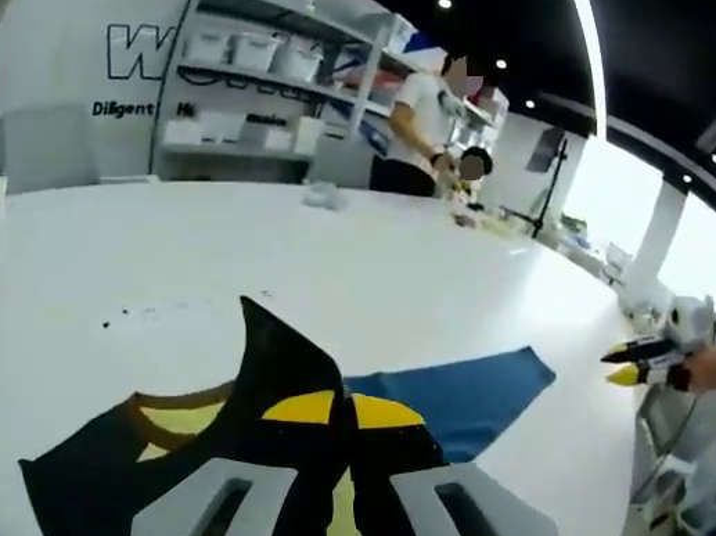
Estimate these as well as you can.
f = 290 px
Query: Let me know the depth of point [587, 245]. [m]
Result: Approximately 2.591 metres.
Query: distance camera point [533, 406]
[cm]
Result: I'd say 32.0 centimetres.
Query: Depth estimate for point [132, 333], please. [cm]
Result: Close to 24.5 centimetres.
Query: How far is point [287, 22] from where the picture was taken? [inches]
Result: Roughly 66.5 inches.
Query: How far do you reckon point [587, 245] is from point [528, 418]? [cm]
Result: roughly 334.6 centimetres
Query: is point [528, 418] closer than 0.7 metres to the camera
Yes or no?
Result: yes
